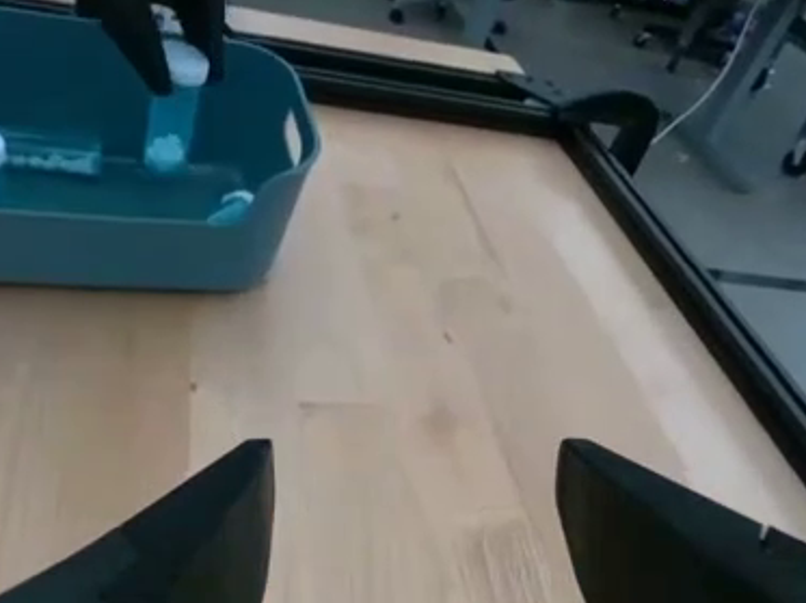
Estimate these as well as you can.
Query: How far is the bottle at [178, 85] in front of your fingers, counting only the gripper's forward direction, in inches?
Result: 10.2 in.
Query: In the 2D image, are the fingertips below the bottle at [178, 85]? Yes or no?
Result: Yes.
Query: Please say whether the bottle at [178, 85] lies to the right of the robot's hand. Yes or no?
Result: No.
